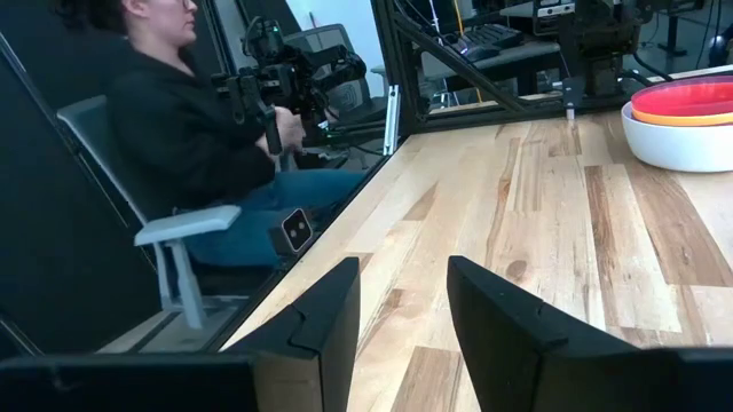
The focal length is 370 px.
**Tell me the sideways distance I'd have to cover to line up with the white bowl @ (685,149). Use centimeters. Use a full sentence.**
Compared with the fingertips, the white bowl sits off to the side by 32.1 cm right.

**Robot, how far forward along the approach axis is the white bowl from your fingertips? Use centimeters. Use a full sentence.**
The along-axis distance from the fingertips to the white bowl works out to 29.6 cm.

